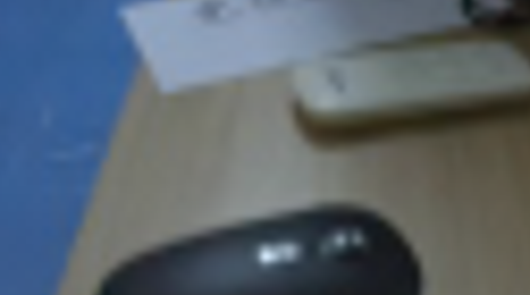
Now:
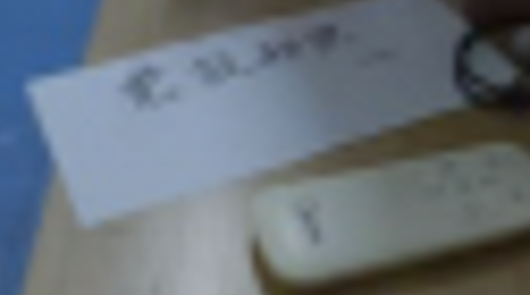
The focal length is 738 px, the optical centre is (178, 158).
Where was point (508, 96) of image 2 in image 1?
[504, 19]
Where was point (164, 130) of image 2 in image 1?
[227, 37]
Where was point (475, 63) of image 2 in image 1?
out of view
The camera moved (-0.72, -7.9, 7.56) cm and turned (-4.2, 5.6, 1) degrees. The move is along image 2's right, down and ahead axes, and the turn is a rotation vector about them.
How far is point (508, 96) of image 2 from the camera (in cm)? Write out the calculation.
Same point in image 1: (504, 19)
Lens distortion: too large to triangulate
Depth by eye ≈ 30.2 cm
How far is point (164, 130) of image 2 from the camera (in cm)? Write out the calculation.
Same point in image 1: (227, 37)
Lens distortion: small
Without the rotation = (227, 37) rotated by (4.2, -5.6, -1) degrees = (152, -19)
Parallax in y = -19 - 130 = -149 px
Pixels from centre = -19 - 158 = -177 px
Depth = (focal length * move down - pixels from centre * move ahead) / parallax = (738 * (-7.9) - (-177) * 7.56) / (-149) = (-5830.2 - (-1338.12)) / (-149) = -4492.08 / (-149) = 30.1 cm
